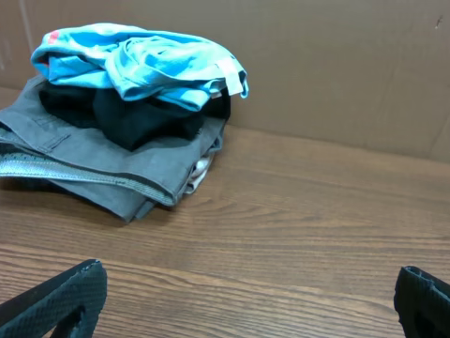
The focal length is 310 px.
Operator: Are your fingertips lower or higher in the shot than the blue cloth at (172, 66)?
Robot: Lower.
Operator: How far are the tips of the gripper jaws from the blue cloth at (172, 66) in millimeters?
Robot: About 300mm.
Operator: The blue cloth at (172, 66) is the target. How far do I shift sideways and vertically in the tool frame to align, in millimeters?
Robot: Left 91mm, up 26mm.
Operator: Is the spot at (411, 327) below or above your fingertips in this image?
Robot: Below.
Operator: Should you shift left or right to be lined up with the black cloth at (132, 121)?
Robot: Left.
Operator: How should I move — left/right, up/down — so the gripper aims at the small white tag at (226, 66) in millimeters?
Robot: Left 34mm, up 20mm.
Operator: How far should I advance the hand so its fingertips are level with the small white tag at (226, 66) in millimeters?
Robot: About 329mm.
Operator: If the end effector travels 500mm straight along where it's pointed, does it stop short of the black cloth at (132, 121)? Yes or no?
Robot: No.
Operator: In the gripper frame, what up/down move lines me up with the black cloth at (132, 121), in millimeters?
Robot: Down 25mm.
